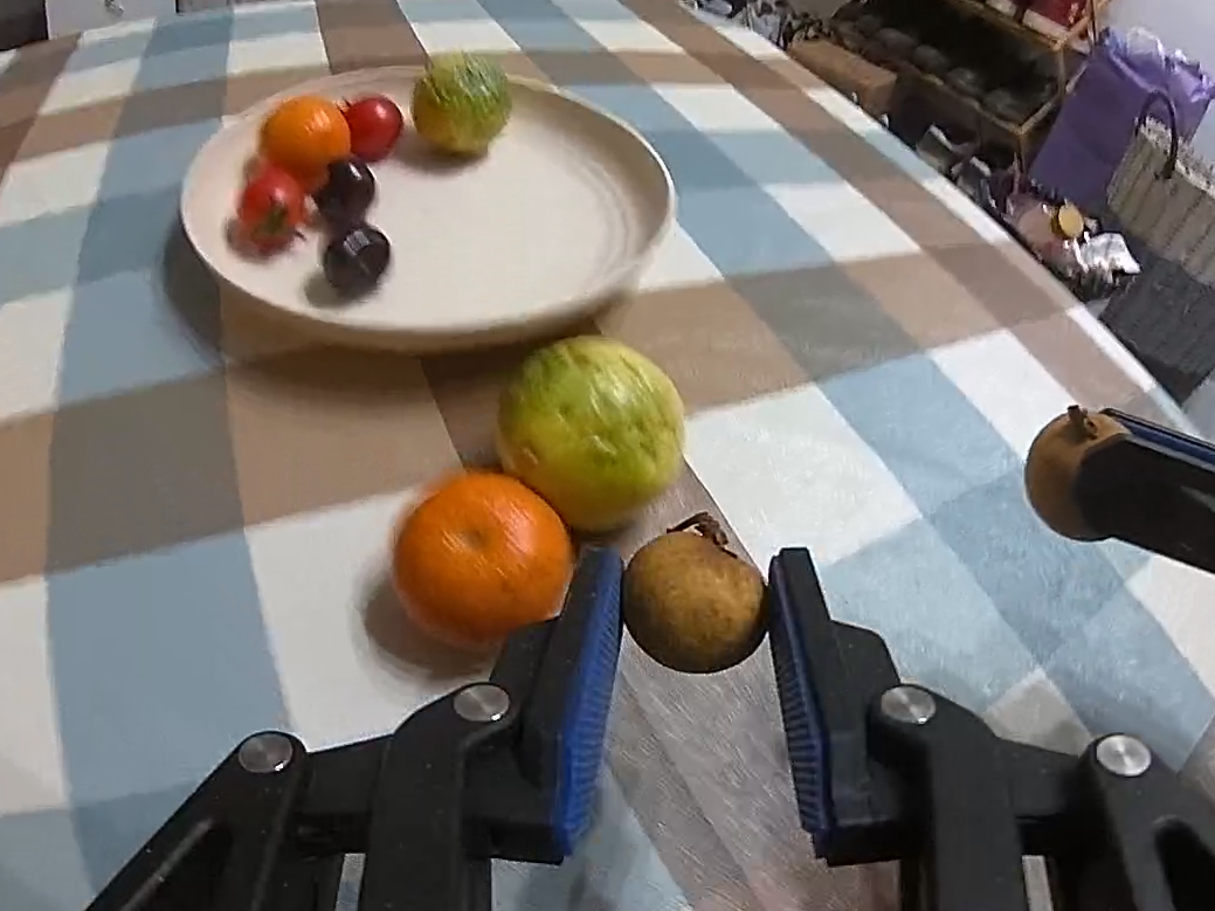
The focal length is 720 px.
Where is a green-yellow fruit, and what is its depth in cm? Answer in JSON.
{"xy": [593, 425], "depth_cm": 16.6}
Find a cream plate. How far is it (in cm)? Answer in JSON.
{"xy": [522, 240], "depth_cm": 27.6}
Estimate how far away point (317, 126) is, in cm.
24.8
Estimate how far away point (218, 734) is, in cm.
12.3
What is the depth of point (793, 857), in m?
0.14
